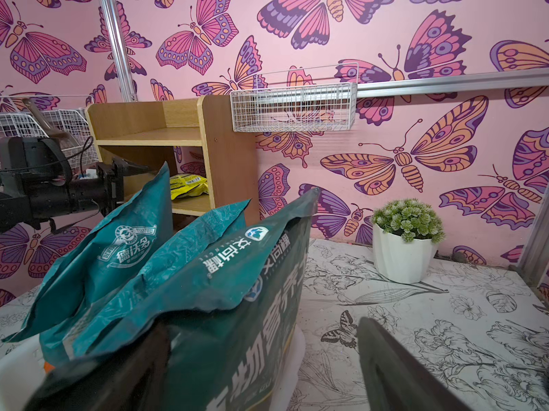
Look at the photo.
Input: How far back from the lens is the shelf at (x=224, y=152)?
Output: 0.520 m.
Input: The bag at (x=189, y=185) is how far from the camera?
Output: 0.568 m.
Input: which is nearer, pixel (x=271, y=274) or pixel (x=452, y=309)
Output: Pixel (x=271, y=274).
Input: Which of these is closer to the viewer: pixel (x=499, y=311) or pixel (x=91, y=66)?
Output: Pixel (x=499, y=311).
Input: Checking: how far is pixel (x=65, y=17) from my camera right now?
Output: 0.639 m.
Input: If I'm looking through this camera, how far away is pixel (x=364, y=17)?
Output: 0.550 m.
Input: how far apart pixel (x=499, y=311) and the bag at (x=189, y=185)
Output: 0.708 m.
